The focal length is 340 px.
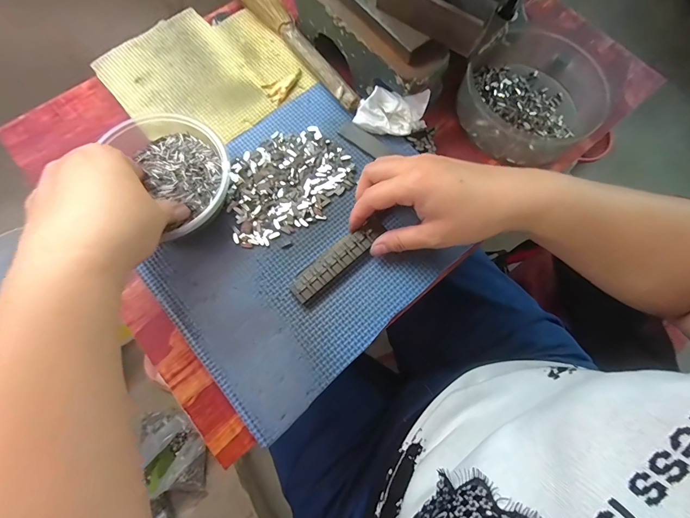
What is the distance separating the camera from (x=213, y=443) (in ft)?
0.88

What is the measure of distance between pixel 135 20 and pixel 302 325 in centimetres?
53.2

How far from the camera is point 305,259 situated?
30.6cm

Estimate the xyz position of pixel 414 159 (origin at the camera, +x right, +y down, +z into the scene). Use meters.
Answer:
(0.054, -0.077, 0.264)

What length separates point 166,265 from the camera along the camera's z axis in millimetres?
301

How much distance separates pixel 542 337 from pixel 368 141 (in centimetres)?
31.1

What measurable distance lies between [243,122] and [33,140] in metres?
0.21

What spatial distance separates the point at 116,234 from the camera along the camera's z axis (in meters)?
0.18

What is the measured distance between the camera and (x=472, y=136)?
0.35 metres

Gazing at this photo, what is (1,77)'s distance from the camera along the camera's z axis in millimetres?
461

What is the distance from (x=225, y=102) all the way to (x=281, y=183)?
120 millimetres

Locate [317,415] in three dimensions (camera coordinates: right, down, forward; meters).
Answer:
(-0.036, 0.206, 0.448)

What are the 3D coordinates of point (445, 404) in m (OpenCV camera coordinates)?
(0.094, 0.137, 0.320)

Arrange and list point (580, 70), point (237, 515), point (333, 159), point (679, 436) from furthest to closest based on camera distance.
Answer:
point (237, 515) → point (580, 70) → point (333, 159) → point (679, 436)

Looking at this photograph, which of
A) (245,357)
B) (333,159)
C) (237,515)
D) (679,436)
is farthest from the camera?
(237,515)

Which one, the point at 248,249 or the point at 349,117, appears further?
the point at 349,117

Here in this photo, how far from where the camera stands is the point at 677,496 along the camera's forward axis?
0.16 m

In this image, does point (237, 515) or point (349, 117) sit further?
point (237, 515)

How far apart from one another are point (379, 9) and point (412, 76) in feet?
0.20

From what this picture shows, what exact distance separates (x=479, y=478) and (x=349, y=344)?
0.418 ft

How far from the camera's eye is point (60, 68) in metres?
0.49

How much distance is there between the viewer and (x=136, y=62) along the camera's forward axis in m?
0.36

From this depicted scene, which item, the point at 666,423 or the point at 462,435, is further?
the point at 462,435
